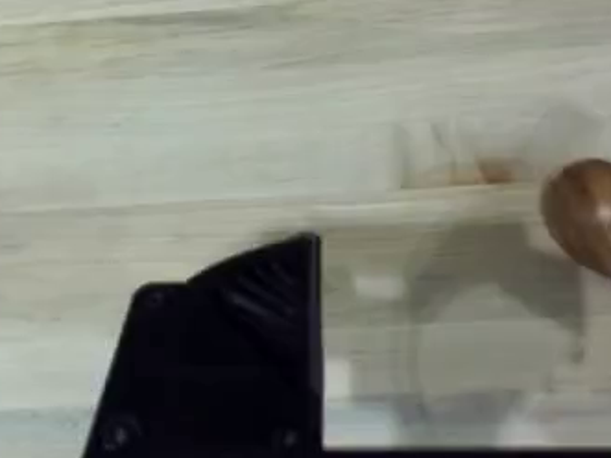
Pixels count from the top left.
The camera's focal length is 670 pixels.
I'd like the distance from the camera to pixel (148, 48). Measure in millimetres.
490 millimetres
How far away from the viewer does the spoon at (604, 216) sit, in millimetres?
435 millimetres
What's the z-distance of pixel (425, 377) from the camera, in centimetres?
45.2 centimetres
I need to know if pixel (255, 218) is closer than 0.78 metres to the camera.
yep
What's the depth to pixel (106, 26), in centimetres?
49.4 centimetres
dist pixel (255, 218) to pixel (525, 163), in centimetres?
19.0 centimetres
